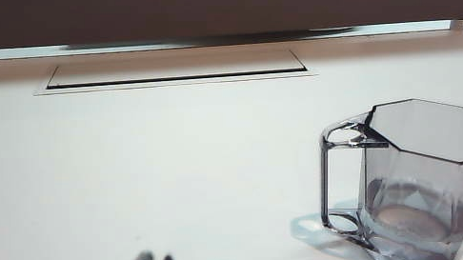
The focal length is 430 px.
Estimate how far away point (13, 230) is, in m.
0.35
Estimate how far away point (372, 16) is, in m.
0.73
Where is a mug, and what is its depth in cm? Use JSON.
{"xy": [425, 187], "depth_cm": 25.5}
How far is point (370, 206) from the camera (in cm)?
28.9
